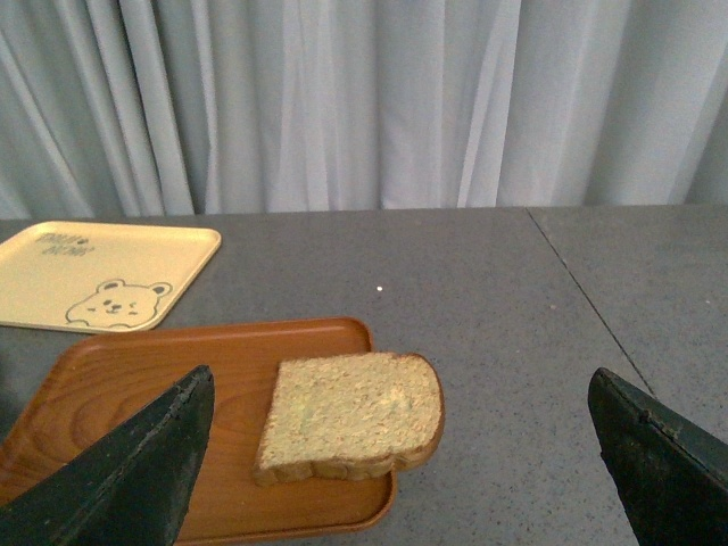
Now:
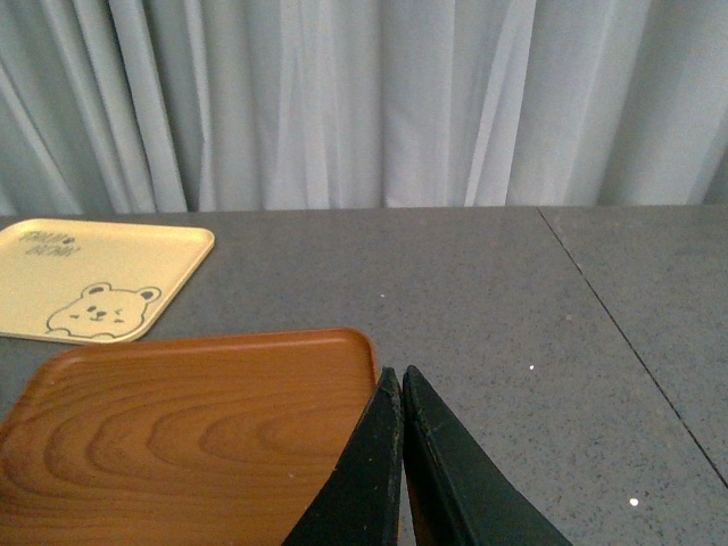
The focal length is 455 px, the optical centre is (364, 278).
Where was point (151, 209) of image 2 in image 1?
[160, 212]
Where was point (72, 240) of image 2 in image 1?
[85, 241]
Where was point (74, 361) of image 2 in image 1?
[93, 348]
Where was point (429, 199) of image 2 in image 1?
[423, 201]
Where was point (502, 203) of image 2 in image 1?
[492, 203]
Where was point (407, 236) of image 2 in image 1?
[403, 235]
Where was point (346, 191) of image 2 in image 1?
[345, 193]
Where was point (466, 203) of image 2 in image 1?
[459, 204]
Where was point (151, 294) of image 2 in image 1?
[163, 288]
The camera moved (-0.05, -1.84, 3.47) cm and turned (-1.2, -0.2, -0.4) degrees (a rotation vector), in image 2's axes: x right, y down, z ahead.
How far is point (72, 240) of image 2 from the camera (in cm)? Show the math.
In image 1: (85, 241)
Lens distortion: small
Corrected for the turn = (85, 241) rotated by (1.2, 0.2, 0.4) degrees = (87, 230)
Disparity in x = 87 - 72 = 15 px
Pixels from centre = 87 - 364 = -277 px
Depth = (focal length * move right - pixels from centre * move ahead) / disparity = (455 * (-0.05) - (-277) * 3.47) / 15 = (-22.75 - (-961.19)) / 15 = 938.44 / 15 = 62.6 cm
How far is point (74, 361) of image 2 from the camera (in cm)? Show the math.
In image 1: (93, 348)
Lens distortion: small
Corrected for the turn = (93, 348) rotated by (1.2, 0.2, 0.4) degrees = (95, 336)
Disparity in y = 336 - 361 = -25 px
Pixels from centre = 336 - 278 = 58 px
Depth = (focal length * move down - pixels from centre * move ahead) / disparity = (455 * (-1.84) - 58 * 3.47) / (-25) = (-837.2 - 201.26) / (-25) = -1038.46 / (-25) = 41.5 cm
